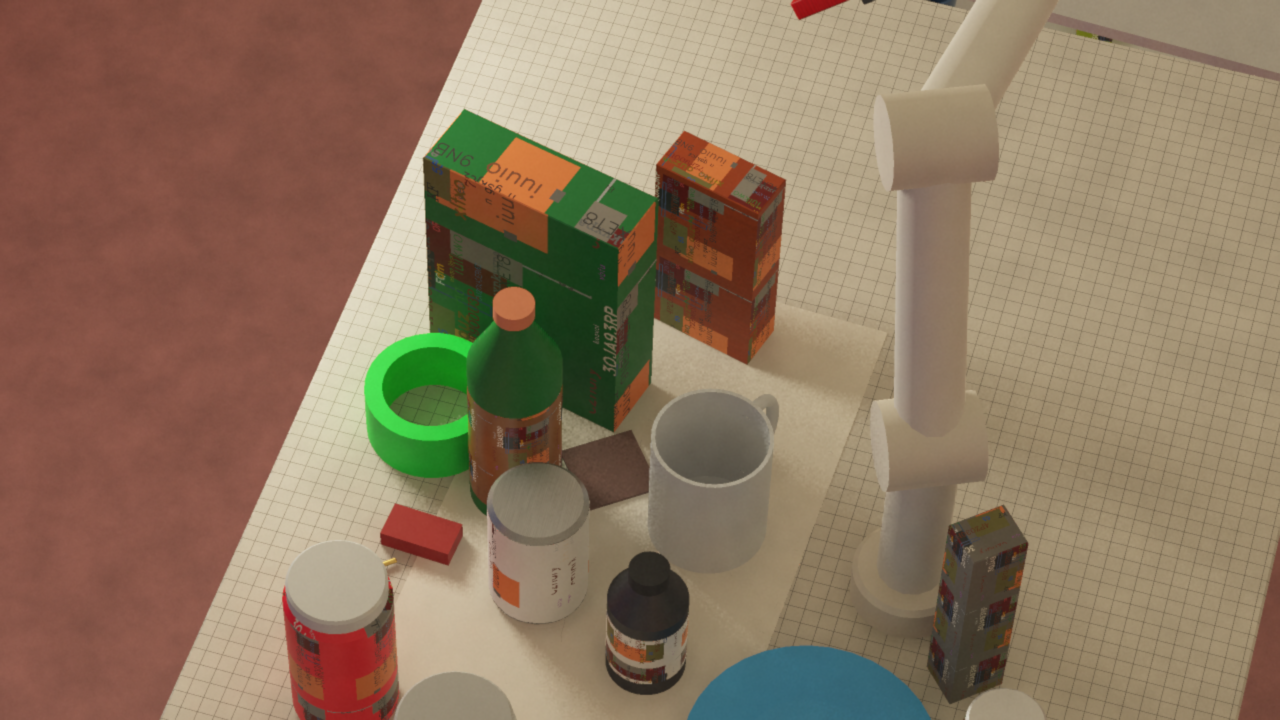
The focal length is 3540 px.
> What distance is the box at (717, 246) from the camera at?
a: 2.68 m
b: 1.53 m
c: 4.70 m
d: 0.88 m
a
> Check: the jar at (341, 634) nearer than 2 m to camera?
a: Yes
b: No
b
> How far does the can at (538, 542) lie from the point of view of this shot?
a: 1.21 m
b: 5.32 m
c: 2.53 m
c
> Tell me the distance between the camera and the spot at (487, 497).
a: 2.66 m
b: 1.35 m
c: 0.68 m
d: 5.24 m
a
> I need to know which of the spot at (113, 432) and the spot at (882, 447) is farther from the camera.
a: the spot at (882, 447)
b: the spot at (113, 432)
b
